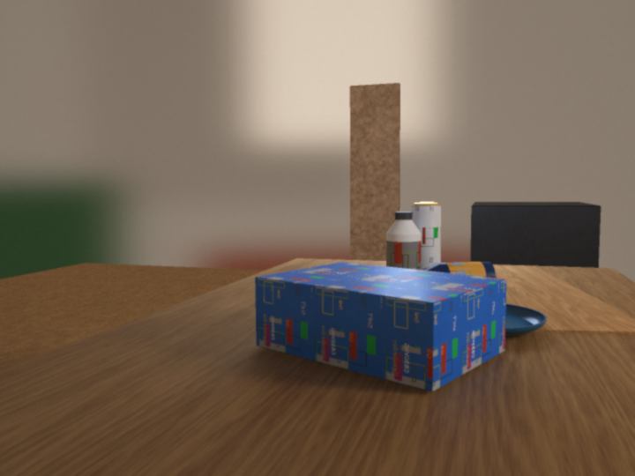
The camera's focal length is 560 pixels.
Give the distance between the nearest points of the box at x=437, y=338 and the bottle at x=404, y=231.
275 millimetres.

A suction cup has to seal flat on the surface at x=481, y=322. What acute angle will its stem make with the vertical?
90°.

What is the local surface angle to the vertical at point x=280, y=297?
0°.

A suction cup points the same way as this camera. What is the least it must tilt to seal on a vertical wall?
5°.

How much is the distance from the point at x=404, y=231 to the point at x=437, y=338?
499 millimetres.

